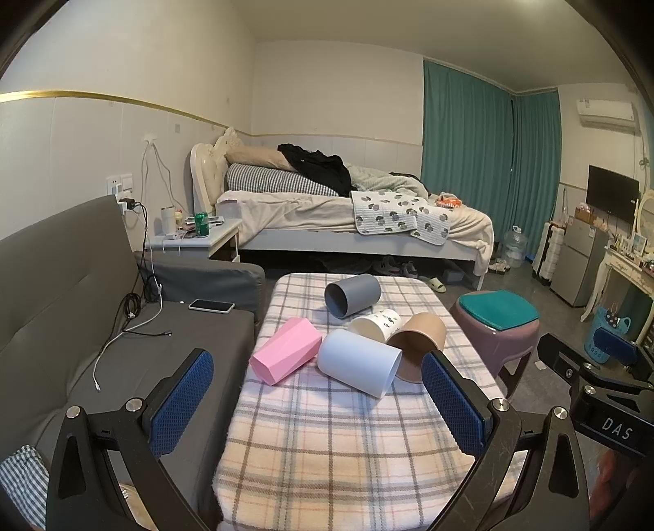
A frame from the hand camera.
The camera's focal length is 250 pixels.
### What horizontal direction, left or right, takes the pink faceted cup at (x=286, y=355) to the brown cup at (x=421, y=335) in this picture?
right

### which direction does the phone need to be dragged to reach the brown cup at (x=421, y=335), right or left?
right

### relative to the camera, is the phone farther or closer than the pale blue cup at (x=360, y=361)?
farther

### Thinking about the phone, would the grey cup at (x=352, y=295) need to go farther away from the camera or closer to the camera to end up in the same spot?
farther

### When the plaid cloth at (x=327, y=441) is the comparison point, does the phone sit closer to the camera or farther from it?
farther

### quick one: does the white leaf-print cup at (x=378, y=322) move right or left to get to the phone?
left

### Work out the camera-relative left/right, up/down and forward/back move that takes the pink faceted cup at (x=286, y=355) to the spot where the plaid cloth at (x=327, y=441) is.
5.2 cm right, 8.7 cm down, 7.2 cm back

